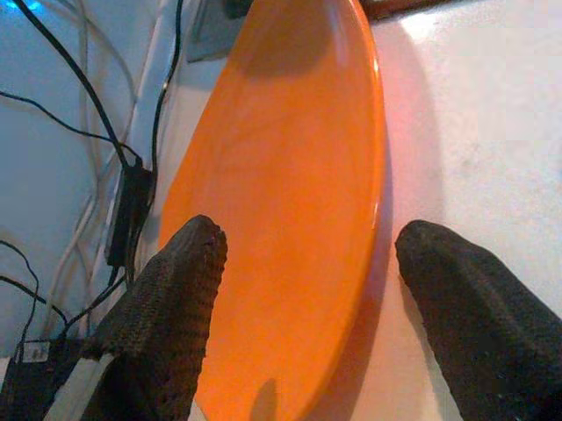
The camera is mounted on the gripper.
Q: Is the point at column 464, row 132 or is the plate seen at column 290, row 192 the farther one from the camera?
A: plate seen at column 290, row 192
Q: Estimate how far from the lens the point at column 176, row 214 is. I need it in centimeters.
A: 30.2
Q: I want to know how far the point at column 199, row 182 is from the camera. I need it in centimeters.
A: 28.5
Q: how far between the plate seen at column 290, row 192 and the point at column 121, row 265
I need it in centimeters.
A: 37.1
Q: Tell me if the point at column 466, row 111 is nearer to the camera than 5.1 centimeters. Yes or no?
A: No
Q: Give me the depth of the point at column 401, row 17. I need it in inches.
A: 5.5
